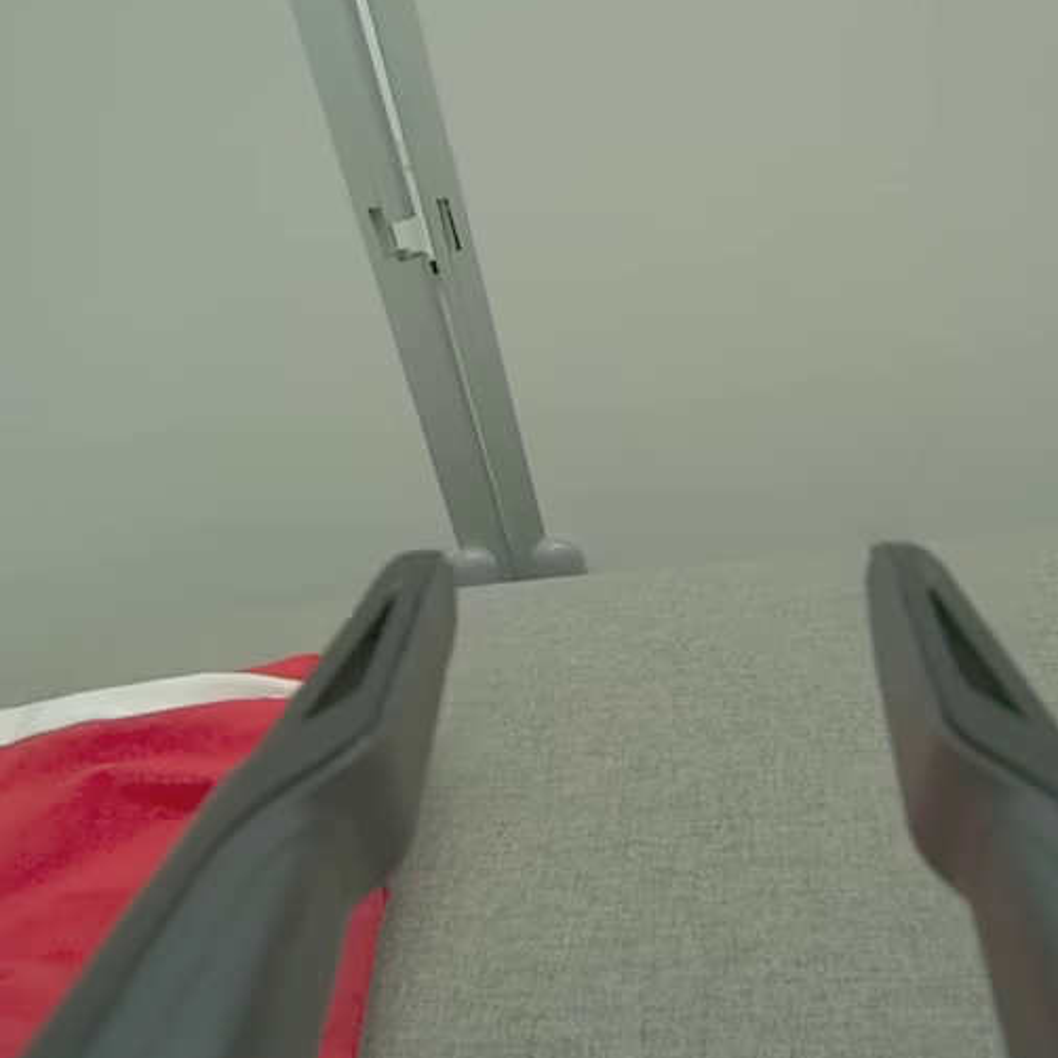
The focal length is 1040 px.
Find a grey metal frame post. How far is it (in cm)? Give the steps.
Location: (428, 285)
Edges: (344, 171), (447, 141)
Size in the image = √((447 - 344)² + (171 - 141)²) = 107 px
Physical size ≈ 7.4 cm
Depth = focal length · physical size / size in the image = 1040 · 7.4 / 107 = 71.9 cm
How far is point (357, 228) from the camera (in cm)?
71.7
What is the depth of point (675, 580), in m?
0.47
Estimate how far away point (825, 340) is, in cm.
69.9
